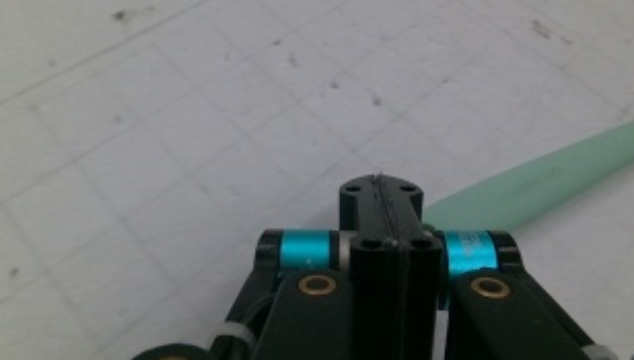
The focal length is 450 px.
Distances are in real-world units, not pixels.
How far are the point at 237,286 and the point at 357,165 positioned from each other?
4.7 cm

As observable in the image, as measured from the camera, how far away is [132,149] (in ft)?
0.41

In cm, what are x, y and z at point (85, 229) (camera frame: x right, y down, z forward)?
(-5.7, 1.2, 11.2)

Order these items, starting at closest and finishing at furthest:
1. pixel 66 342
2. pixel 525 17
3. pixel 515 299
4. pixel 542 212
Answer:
pixel 515 299 < pixel 66 342 < pixel 542 212 < pixel 525 17

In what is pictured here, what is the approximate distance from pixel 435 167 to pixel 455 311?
0.07 m

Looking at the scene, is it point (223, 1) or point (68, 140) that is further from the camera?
point (223, 1)

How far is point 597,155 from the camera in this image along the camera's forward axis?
0.431ft

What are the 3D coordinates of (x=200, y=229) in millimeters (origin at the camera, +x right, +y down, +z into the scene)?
(-29, 13, 114)

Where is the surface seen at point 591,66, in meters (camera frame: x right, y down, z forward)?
(0.096, -0.040, 0.153)

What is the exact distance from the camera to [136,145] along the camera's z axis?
0.13 m

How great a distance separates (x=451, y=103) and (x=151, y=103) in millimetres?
91

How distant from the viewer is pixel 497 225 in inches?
4.40

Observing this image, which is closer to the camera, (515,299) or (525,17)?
(515,299)

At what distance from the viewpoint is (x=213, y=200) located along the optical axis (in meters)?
0.12

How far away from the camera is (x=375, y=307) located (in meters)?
0.07

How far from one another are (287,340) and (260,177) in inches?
2.77

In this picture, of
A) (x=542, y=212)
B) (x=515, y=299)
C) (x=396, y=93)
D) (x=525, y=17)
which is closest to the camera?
(x=515, y=299)

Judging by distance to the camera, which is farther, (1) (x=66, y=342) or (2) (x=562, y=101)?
(2) (x=562, y=101)

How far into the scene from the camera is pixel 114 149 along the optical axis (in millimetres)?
125

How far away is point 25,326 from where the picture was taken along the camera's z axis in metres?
0.10

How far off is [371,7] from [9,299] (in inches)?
5.51

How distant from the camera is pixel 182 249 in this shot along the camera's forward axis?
0.11 metres

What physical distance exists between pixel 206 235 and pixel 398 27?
98 millimetres
